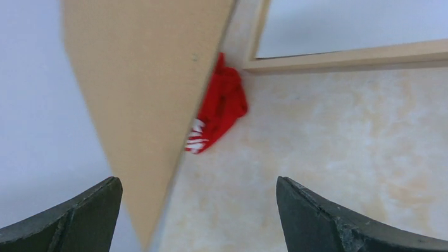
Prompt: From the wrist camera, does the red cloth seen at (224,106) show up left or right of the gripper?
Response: right

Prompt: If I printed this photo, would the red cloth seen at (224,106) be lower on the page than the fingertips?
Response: no

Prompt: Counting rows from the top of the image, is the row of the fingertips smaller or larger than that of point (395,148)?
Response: larger

